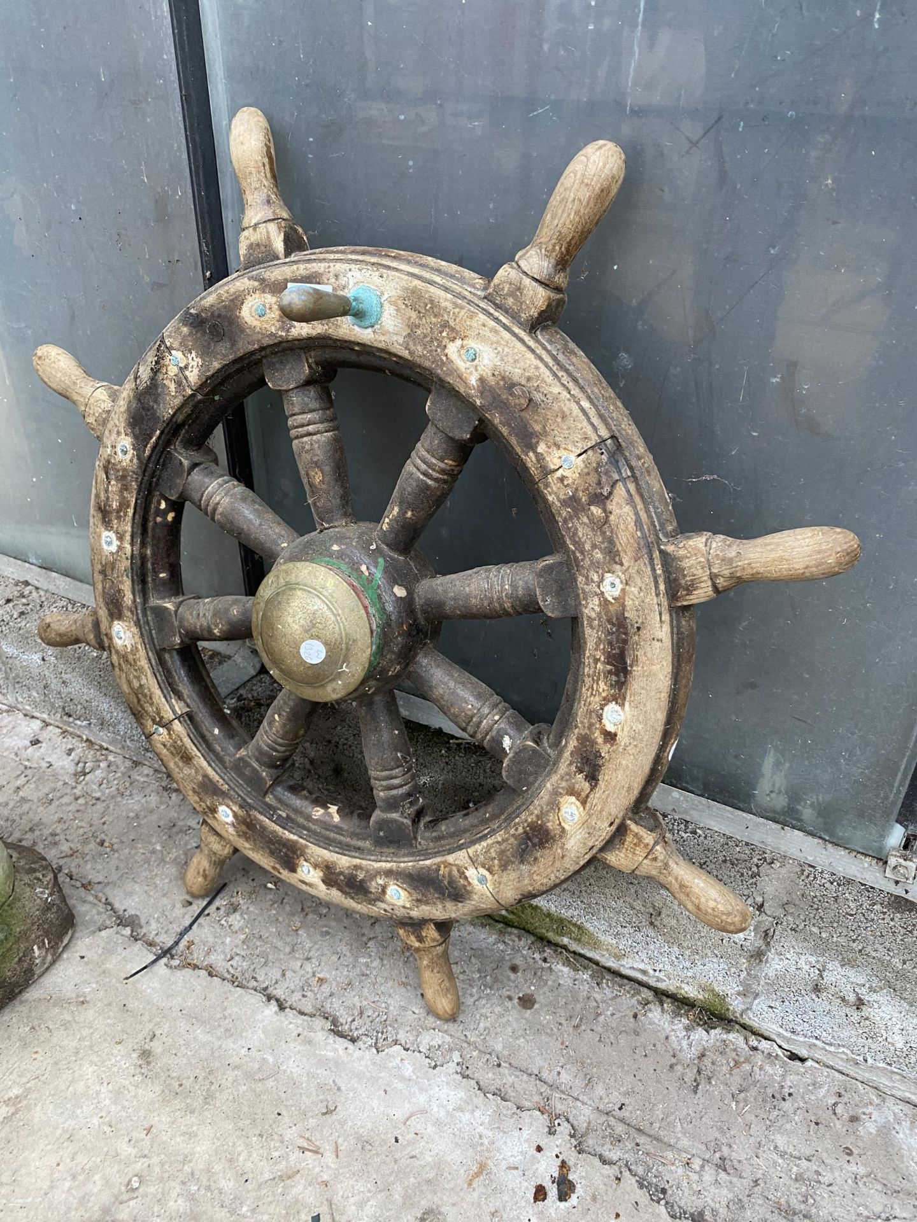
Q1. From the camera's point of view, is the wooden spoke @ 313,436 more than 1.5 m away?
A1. no

